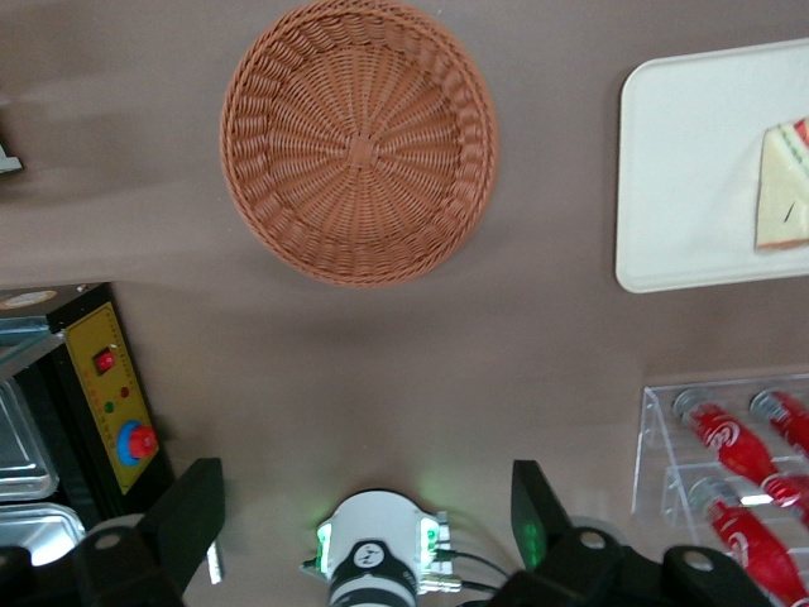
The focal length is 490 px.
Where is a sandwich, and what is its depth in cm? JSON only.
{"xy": [784, 189], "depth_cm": 57.3}
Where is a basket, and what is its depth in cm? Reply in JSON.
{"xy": [358, 141], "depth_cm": 54.7}
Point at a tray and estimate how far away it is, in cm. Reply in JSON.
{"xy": [688, 176], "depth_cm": 56.9}
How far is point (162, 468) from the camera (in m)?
0.711
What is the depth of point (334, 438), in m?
0.711
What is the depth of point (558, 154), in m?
0.563
